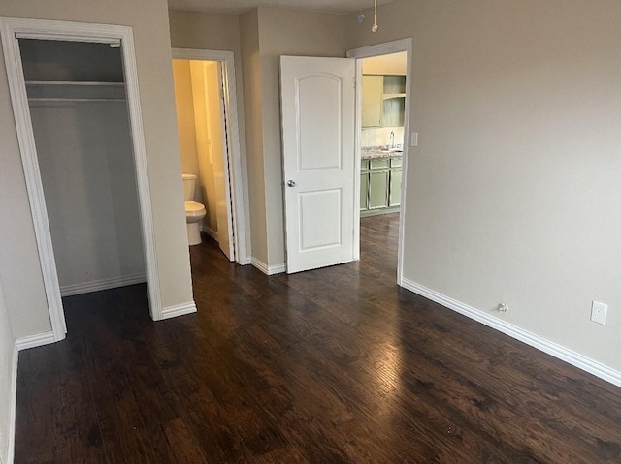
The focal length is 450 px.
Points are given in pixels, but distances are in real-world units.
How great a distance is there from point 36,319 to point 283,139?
2410 mm

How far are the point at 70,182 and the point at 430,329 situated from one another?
3191 mm

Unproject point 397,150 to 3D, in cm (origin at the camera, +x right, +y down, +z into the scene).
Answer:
(142, -133, 730)

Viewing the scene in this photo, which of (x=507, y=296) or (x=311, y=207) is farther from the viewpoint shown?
(x=311, y=207)

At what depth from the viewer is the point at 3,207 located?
2824 millimetres

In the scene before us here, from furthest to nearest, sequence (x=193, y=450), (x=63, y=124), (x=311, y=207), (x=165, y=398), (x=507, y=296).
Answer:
(x=311, y=207) → (x=63, y=124) → (x=507, y=296) → (x=165, y=398) → (x=193, y=450)

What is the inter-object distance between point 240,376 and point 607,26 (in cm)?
278

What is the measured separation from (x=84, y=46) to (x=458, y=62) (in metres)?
2.98

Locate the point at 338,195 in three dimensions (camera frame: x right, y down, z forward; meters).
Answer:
(0.28, -0.37, 4.48)

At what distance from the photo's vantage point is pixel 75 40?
282 centimetres

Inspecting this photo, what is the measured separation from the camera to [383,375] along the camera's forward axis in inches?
105

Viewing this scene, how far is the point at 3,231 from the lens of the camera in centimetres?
285

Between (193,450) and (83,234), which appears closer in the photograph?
(193,450)

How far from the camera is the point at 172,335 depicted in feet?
10.5

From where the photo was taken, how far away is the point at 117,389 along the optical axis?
2.57 m

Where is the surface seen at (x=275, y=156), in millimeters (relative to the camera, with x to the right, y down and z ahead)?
(-335, -715, 4223)

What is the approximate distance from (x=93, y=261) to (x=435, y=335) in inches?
119

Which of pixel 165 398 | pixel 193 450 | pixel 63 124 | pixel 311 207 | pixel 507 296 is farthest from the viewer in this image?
pixel 311 207

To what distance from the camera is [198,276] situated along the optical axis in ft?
14.5

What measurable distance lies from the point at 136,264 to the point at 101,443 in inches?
90.3

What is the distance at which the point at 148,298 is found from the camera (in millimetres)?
3619

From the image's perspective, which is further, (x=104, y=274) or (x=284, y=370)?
(x=104, y=274)

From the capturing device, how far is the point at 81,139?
12.5ft
